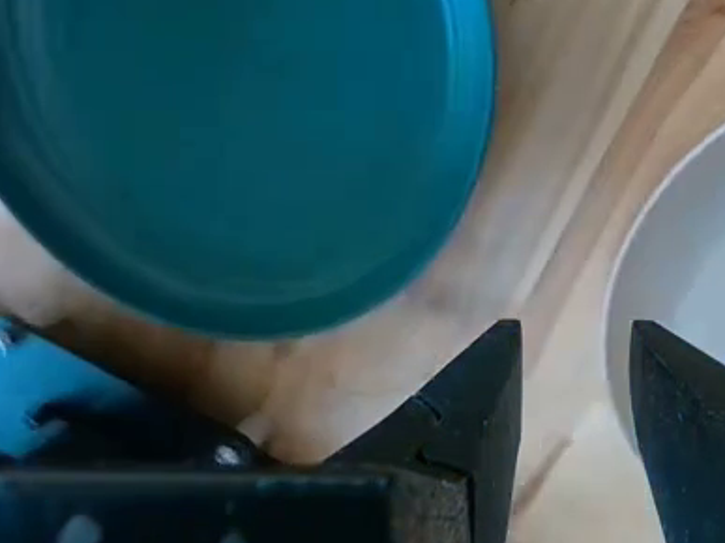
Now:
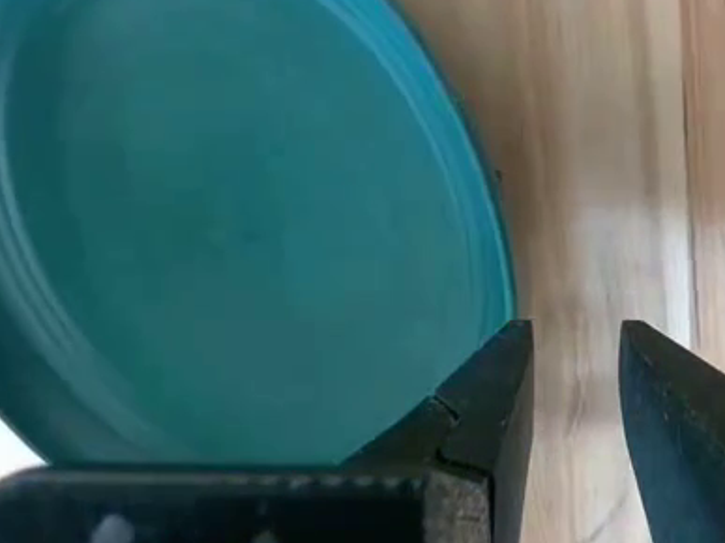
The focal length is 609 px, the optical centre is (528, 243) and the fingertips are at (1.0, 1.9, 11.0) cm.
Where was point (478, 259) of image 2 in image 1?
[450, 168]
